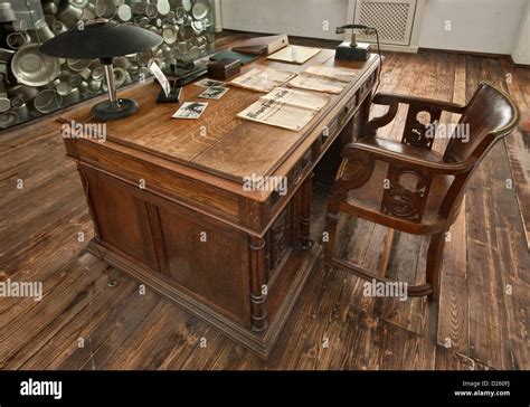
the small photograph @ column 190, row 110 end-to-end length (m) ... 0.16
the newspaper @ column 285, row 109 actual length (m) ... 0.43
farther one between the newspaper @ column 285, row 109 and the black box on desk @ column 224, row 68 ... black box on desk
